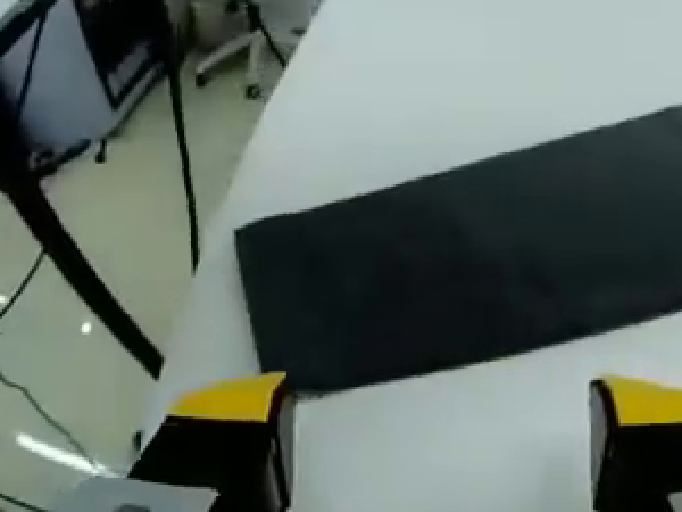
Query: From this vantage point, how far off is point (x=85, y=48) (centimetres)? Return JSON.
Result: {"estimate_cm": 150.1}
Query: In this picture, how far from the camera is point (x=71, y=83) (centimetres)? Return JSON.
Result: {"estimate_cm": 160.7}
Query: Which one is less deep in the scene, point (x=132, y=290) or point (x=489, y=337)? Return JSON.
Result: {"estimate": "point (x=489, y=337)"}
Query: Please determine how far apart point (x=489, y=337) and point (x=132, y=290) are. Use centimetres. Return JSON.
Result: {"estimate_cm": 127.4}
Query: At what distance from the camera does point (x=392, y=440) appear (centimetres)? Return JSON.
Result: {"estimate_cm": 14.8}
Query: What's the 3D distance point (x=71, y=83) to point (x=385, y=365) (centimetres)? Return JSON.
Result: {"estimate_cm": 192.9}
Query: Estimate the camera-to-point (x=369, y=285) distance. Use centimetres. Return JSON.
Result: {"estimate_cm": 18.9}
